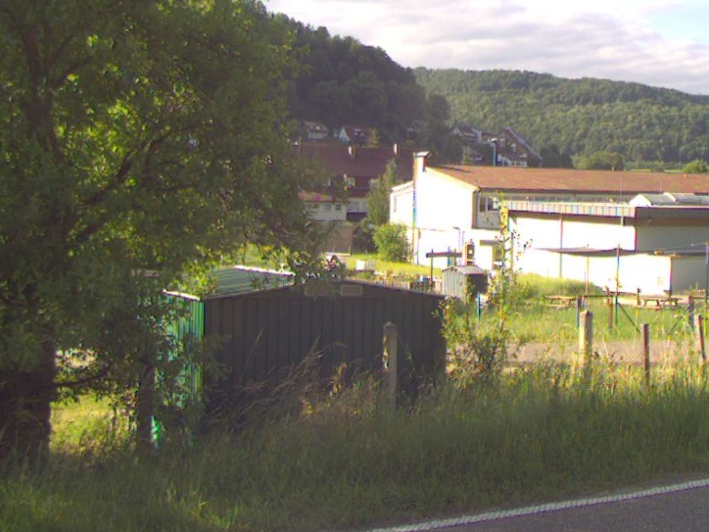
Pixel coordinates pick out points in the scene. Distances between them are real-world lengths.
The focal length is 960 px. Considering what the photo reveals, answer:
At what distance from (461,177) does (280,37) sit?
67.5m

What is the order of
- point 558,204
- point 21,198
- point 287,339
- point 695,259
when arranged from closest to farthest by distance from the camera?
point 21,198 → point 287,339 → point 695,259 → point 558,204

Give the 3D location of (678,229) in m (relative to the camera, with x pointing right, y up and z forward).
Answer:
(20.07, 2.16, 59.28)

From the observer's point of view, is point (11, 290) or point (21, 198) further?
point (21, 198)

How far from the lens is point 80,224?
278 inches

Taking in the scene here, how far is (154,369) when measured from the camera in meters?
7.27

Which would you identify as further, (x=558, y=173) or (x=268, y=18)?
(x=558, y=173)

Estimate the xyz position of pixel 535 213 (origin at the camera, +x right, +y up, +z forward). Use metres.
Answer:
(12.38, 3.48, 65.86)

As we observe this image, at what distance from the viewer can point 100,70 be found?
6.88m

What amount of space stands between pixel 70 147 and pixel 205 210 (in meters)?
1.59

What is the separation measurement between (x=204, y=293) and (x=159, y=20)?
9.35ft

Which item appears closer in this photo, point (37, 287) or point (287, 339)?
point (37, 287)

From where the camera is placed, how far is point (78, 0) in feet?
19.1

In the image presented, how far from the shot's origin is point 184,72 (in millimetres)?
6744

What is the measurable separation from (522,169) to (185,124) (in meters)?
73.5

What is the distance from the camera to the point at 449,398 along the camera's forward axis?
7832 mm

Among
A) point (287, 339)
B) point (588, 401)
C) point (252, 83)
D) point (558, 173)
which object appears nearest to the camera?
point (588, 401)

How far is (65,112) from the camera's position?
676 centimetres

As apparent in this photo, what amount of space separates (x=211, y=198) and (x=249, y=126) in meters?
0.91

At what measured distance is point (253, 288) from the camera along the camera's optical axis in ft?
28.3

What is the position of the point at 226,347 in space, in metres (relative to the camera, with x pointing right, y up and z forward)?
(-1.13, -0.69, 8.59)

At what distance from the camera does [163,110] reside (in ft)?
25.2

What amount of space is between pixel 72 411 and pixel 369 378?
17.9ft
